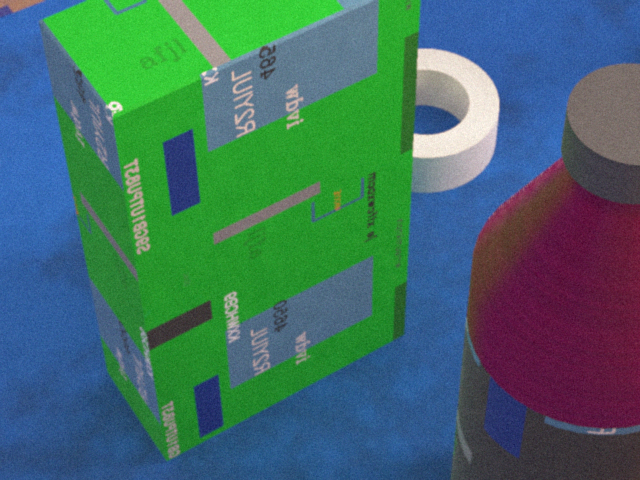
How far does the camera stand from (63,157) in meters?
0.618

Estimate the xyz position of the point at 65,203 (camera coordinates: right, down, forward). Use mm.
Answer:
(-90, -13, 604)

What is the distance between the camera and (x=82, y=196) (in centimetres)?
47.7

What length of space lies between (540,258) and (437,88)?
0.782 feet

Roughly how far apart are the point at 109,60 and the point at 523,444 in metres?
0.141

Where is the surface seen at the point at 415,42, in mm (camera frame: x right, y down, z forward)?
(26, -53, 458)

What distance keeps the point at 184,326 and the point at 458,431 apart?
0.280 feet

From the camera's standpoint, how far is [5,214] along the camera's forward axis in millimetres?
602

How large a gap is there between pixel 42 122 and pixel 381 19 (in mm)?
220

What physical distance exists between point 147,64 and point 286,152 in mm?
55

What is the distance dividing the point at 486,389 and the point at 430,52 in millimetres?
222

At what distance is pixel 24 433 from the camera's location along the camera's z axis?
1.790ft

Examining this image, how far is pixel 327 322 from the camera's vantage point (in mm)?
534

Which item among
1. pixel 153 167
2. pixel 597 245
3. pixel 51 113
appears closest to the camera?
pixel 597 245

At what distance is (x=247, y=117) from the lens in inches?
17.33

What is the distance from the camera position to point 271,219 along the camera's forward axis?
478 millimetres

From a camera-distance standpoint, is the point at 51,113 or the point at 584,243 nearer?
the point at 584,243

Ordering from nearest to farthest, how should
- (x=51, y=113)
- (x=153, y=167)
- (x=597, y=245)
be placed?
(x=597, y=245) → (x=153, y=167) → (x=51, y=113)

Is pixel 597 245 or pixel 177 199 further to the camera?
pixel 177 199

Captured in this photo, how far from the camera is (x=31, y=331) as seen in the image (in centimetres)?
57.0

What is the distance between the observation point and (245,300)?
49.9cm

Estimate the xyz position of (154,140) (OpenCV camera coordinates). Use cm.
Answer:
(-4.1, -2.5, 42.6)

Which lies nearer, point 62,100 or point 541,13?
point 62,100
